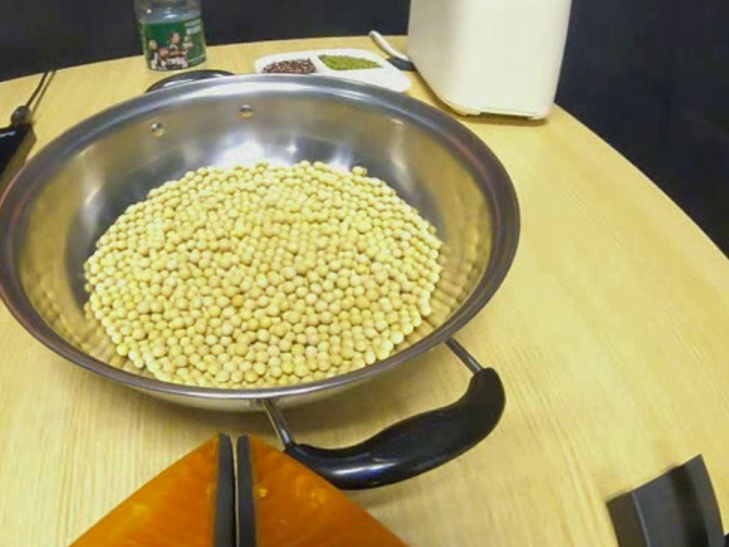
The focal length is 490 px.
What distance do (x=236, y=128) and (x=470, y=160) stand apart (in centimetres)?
16.6

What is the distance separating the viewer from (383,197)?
29.7 cm

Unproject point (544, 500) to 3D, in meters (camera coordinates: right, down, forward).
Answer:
(0.091, 0.116, 0.188)

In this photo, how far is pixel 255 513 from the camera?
0.331ft

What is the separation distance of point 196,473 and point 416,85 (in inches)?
20.76

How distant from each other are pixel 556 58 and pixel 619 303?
288 mm

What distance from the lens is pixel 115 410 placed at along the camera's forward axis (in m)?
0.197

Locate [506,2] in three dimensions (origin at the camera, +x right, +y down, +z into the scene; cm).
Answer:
(15.0, -26.9, 36.1)

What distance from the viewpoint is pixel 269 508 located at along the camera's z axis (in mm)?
104

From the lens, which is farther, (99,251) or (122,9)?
(122,9)

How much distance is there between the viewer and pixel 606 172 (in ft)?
1.339

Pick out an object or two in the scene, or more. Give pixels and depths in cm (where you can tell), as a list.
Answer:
- white toaster (489, 36): 38.8 cm
- wide steel pot (109, 182): 26.4 cm
- wooden table (646, 331)
- water bottle (169, 3)

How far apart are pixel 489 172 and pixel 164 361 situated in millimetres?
194

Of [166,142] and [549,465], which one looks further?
[166,142]

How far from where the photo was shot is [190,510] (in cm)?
9.8

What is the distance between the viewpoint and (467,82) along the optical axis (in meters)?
0.428

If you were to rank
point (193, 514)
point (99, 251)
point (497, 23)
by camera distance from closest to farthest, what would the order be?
point (193, 514) → point (99, 251) → point (497, 23)

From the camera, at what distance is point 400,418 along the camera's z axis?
0.708 feet
